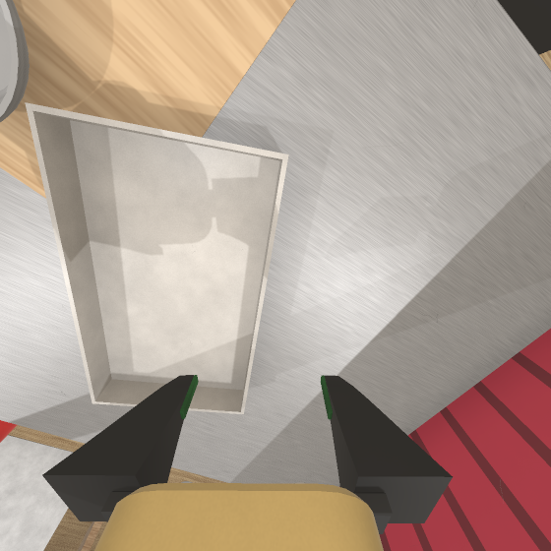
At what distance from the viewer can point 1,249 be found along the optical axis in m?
0.186

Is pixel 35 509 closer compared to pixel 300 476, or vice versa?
pixel 300 476

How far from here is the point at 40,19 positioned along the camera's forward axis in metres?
0.132

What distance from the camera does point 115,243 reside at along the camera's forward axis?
0.184 meters

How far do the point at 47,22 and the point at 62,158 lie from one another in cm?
7.2

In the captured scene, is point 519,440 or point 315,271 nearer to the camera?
point 315,271

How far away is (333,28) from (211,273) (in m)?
0.182

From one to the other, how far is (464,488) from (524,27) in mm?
773

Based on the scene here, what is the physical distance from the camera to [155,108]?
15.1 centimetres

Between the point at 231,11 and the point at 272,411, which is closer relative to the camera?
the point at 231,11

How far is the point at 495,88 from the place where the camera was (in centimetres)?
15.5

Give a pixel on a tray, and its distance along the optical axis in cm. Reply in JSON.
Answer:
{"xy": [159, 252], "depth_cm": 18.8}

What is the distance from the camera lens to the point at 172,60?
0.141 m

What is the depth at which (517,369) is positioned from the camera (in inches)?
9.89

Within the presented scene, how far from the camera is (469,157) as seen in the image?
172 mm

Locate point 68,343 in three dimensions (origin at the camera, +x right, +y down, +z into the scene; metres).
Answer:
(-0.203, 0.067, 0.227)

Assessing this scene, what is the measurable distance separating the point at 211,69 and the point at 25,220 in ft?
0.584

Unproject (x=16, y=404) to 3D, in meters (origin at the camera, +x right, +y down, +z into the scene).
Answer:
(-0.290, 0.145, 0.258)
